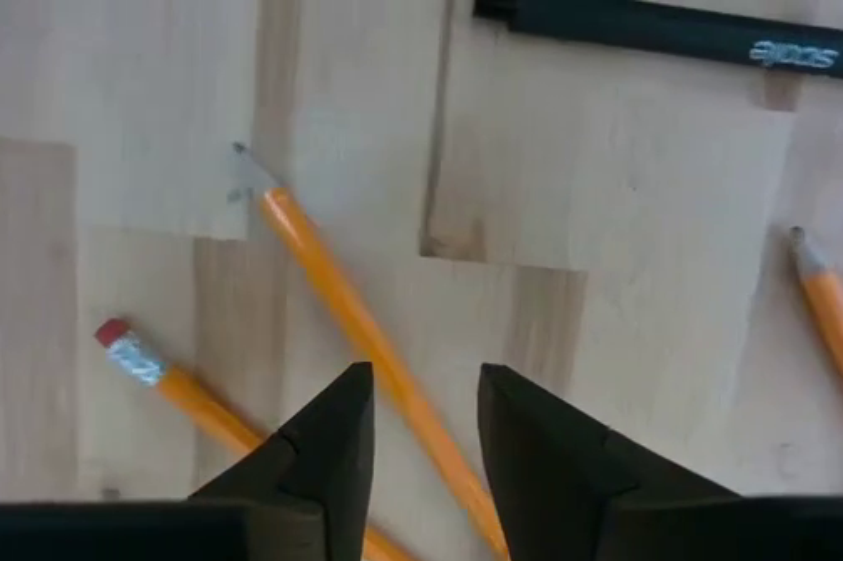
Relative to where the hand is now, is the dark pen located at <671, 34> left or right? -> right
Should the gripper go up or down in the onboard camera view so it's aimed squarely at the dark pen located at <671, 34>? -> up
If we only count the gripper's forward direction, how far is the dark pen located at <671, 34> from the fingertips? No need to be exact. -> about 42 mm
